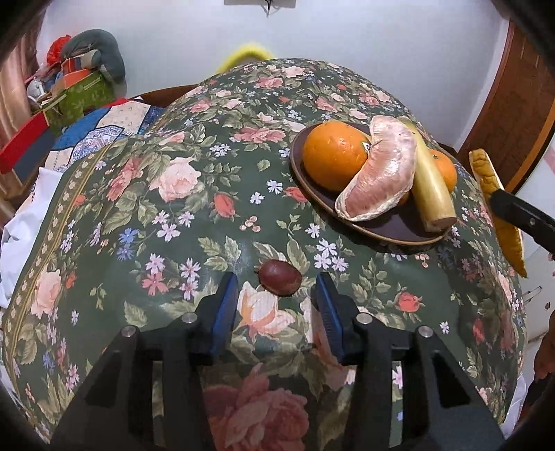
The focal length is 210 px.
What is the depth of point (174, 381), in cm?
4.5
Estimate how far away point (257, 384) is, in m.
0.087
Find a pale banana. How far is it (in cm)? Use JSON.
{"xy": [429, 180], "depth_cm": 14.5}
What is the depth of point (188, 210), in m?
0.150
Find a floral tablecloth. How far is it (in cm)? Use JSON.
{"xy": [167, 215], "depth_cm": 14.3}
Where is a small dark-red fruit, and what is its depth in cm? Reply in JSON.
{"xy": [280, 278], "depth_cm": 12.3}
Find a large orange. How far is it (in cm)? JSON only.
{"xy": [332, 156], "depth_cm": 15.5}
